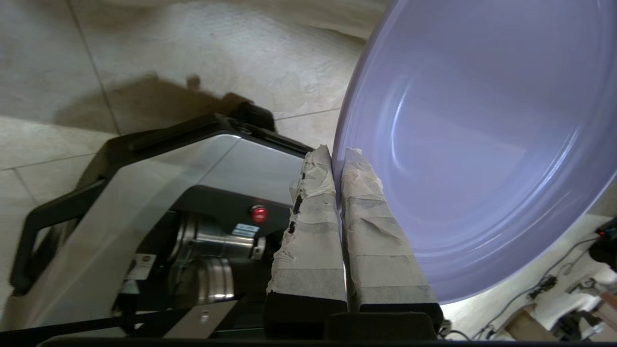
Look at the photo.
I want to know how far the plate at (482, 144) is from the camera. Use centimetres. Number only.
17.7
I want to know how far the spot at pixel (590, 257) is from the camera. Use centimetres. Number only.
233.0
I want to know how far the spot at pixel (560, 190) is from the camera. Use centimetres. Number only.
19.2
